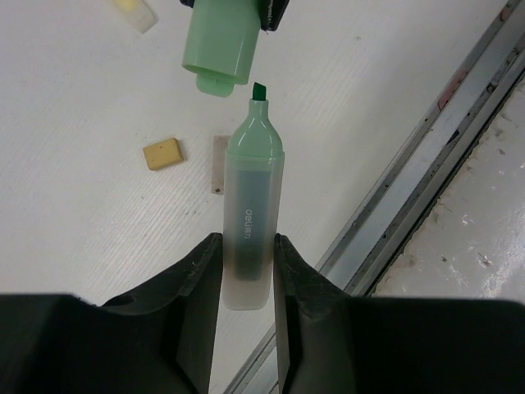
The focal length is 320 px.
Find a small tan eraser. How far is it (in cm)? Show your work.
Location: (165, 153)
Edges: (146, 160), (179, 148)
Apparent size = sqrt((179 - 146)^2 + (160 - 148)^2) = 35 px
Actual size ≈ 3.3 cm
Distance = focal length * actual size / apparent size = 320 * 3.3 / 35 = 30.2 cm
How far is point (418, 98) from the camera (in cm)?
29.6
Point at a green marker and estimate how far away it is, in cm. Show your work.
Location: (254, 153)
Edges: (224, 194), (278, 198)
Apparent size = sqrt((278 - 224)^2 + (198 - 194)^2) = 54 px
Actual size ≈ 2.2 cm
Distance = focal length * actual size / apparent size = 320 * 2.2 / 54 = 13.0 cm
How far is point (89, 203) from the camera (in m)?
0.31
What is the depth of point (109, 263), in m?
0.31
